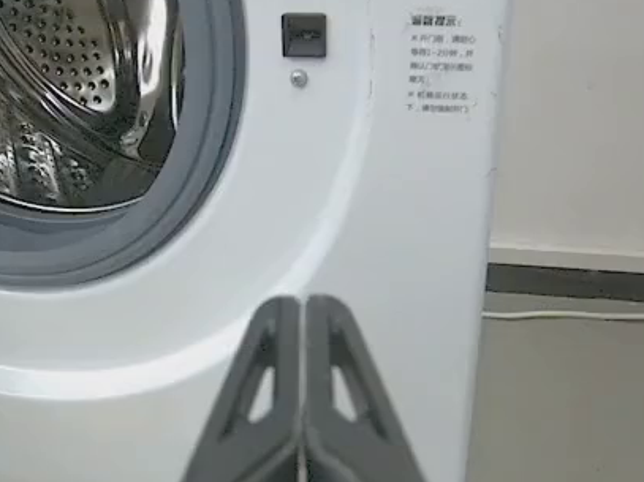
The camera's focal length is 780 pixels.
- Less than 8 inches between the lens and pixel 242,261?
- No
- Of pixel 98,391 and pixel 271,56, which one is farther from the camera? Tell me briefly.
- Probably pixel 98,391.
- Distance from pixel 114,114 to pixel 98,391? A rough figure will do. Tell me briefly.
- Around 16 inches.
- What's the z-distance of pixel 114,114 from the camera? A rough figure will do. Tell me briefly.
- About 33 inches.
